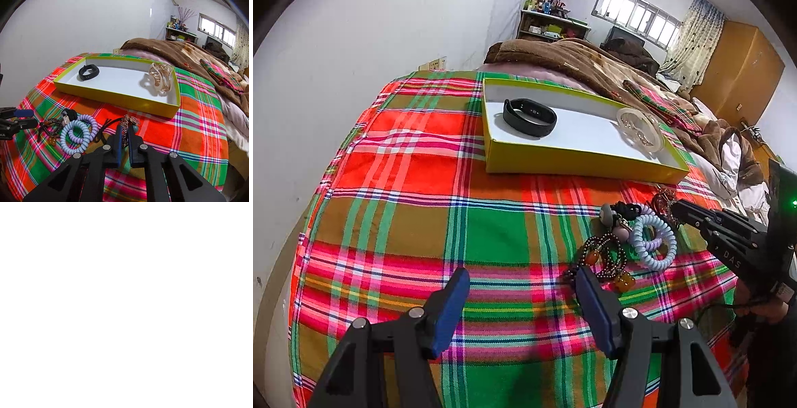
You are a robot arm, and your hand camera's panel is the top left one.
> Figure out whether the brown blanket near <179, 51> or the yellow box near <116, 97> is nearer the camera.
The yellow box.
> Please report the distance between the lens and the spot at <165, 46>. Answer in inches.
17.1 in.
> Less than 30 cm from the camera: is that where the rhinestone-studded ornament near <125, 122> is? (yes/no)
Yes.
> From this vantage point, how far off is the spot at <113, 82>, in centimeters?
22.0 cm.
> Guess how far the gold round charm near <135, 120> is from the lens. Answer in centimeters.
14.0 cm.
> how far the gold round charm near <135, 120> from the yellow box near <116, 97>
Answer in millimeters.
48 mm.
